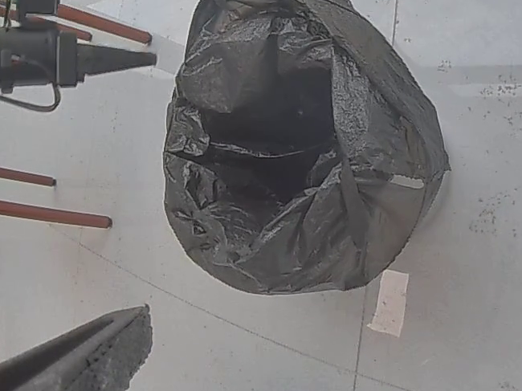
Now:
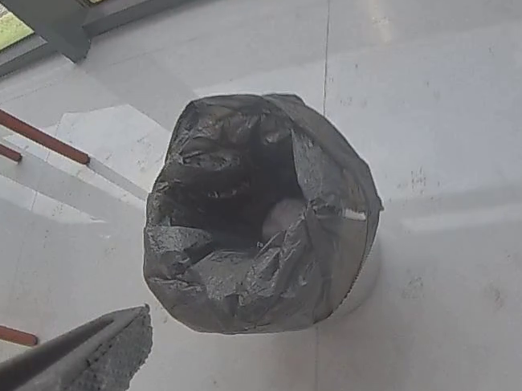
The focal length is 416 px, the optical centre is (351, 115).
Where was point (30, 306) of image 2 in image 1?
[104, 189]
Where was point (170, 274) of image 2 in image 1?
[189, 214]
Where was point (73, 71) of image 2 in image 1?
out of view
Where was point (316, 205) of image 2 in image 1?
[357, 165]
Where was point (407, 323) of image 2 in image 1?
[473, 260]
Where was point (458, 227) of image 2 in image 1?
out of view
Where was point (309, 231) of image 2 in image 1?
[344, 198]
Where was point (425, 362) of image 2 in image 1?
[486, 307]
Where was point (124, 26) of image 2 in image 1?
out of view
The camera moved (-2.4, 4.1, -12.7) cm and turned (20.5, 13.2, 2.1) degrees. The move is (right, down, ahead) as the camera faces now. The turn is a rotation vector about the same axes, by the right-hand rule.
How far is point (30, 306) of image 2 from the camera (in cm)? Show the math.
Match in image 1: (104, 189)
Lens distortion: too large to triangulate
Depth by eye ≈ 73.5 cm
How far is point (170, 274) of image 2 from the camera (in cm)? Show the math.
Match in image 1: (189, 214)
Lens distortion: too large to triangulate
Depth by eye ≈ 38.3 cm
